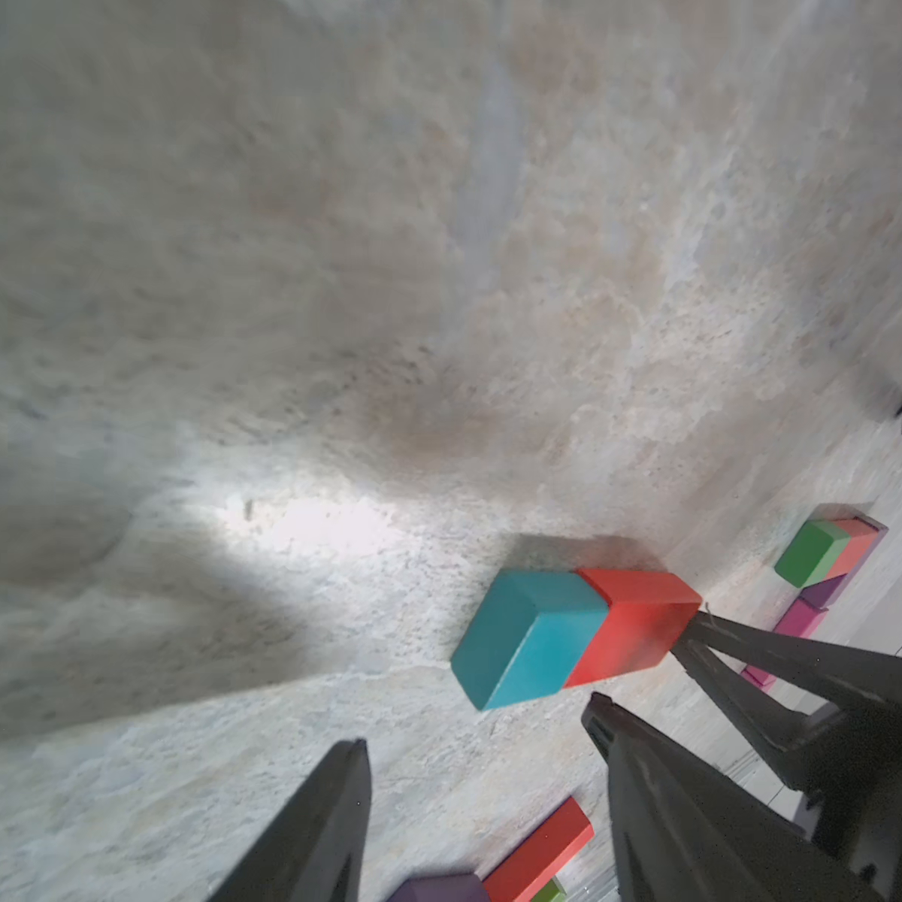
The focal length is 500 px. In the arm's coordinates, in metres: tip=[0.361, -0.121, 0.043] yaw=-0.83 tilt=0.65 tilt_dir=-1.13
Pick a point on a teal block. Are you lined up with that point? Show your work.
Teal block: at (528, 637)
Spot straight below the gripper: (416, 643)
Error right in the picture ≈ 0.021 m
Error up in the picture ≈ 0.001 m
Picture right, in the arm's axes = (cos(yaw), sin(yaw)) = (cos(-0.83), sin(-0.83)) = (0.675, -0.738)
Picture up, in the arm's axes = (-sin(yaw), cos(yaw)) = (0.738, 0.675)
Move = error right × picture right + error up × picture up = 0.021 × (0.675, -0.738) + 0.001 × (0.738, 0.675) = (0.015, -0.015) m
New position = tip + move = (0.361, -0.121) + (0.015, -0.015) = (0.376, -0.136) m
Distance to move = √(0.015² + (-0.015)²) = 0.021 m
Lined up (within 0.02 m)? 0.021 ≥ 0.02, so no
